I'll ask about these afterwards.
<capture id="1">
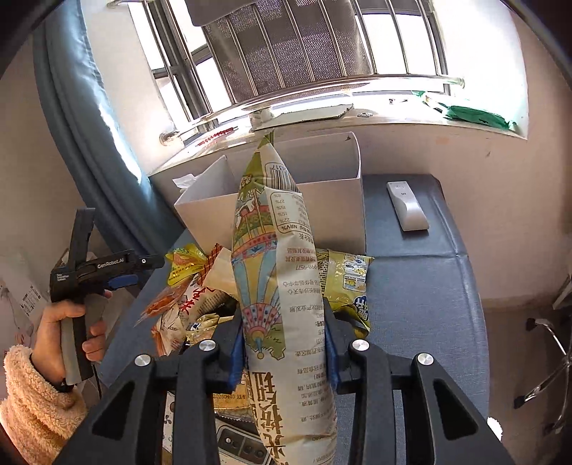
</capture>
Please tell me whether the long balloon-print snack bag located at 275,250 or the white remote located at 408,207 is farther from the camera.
the white remote

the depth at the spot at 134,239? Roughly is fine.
699 millimeters

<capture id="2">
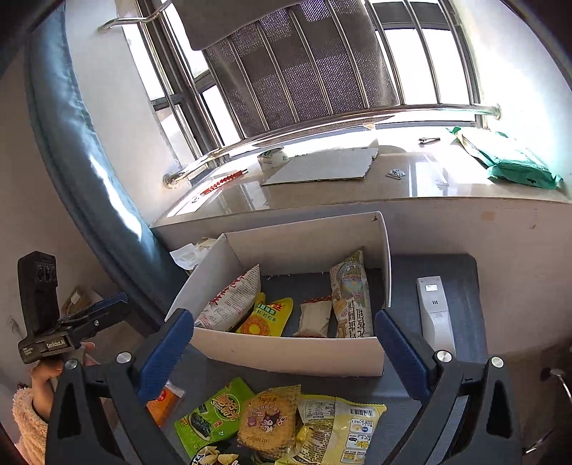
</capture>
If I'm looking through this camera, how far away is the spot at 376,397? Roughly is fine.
208 millimeters

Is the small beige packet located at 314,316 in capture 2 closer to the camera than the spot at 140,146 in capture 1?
yes

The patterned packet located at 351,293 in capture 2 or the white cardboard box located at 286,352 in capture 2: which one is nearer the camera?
the white cardboard box

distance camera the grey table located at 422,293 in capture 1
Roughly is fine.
223 millimeters

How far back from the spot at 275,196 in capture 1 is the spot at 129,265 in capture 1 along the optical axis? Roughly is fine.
103 millimeters

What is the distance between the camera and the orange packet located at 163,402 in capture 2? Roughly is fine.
268 millimeters

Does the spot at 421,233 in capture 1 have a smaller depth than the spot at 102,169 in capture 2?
yes

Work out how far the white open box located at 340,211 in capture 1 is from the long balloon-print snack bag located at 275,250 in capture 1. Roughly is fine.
201 millimeters

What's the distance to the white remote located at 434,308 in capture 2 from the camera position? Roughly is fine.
249 millimeters

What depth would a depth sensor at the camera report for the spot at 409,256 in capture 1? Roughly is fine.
269 millimeters

